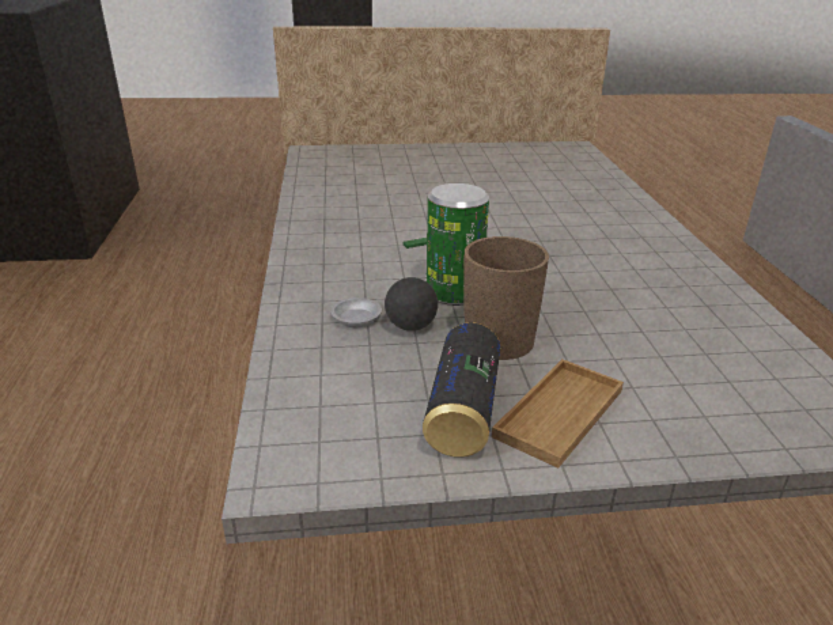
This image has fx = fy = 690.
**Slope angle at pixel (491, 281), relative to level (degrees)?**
88

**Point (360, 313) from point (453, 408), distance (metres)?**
0.250

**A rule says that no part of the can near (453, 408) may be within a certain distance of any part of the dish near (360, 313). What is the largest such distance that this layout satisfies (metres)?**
0.102

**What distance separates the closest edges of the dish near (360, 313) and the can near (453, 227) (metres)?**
0.064

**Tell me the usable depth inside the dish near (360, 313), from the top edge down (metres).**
0.009

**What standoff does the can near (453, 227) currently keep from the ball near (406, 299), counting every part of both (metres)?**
0.031

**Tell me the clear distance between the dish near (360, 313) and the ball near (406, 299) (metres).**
0.010

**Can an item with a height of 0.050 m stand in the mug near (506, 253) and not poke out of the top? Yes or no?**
yes

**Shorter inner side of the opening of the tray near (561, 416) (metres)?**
0.056

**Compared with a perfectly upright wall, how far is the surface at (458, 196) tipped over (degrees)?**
89

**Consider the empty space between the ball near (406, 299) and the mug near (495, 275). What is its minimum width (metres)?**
0.029

